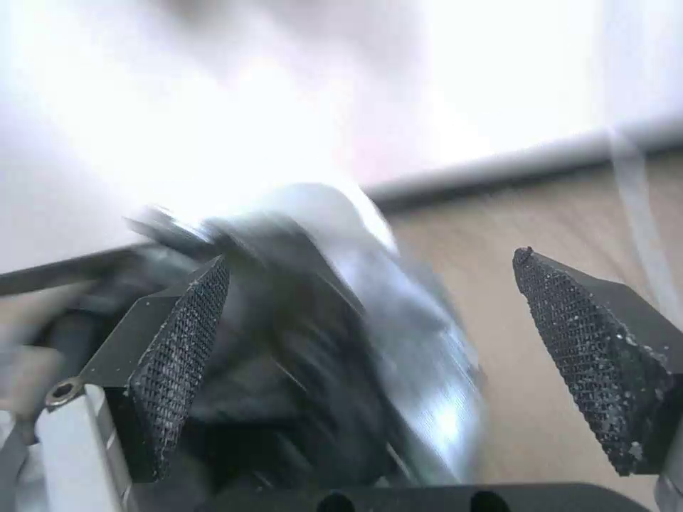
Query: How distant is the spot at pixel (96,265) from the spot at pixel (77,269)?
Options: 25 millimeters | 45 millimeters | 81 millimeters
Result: 45 millimeters
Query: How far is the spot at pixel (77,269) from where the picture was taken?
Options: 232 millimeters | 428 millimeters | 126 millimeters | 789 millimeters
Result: 789 millimeters
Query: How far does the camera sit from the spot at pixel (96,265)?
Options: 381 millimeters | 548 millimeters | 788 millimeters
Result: 788 millimeters
